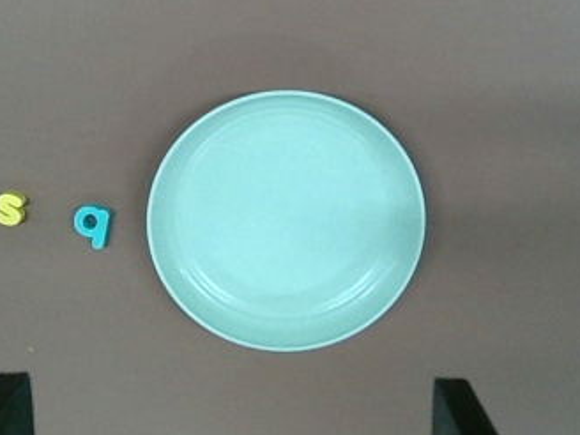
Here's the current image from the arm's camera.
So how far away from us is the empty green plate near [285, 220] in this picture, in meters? Approx. 0.513 meters
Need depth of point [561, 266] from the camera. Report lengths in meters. Approx. 0.535 meters
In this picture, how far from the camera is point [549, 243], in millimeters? Approx. 529 millimeters
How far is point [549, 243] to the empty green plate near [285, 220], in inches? Approx. 8.0 inches
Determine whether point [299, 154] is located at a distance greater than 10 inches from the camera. Yes
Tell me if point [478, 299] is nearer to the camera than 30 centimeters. No
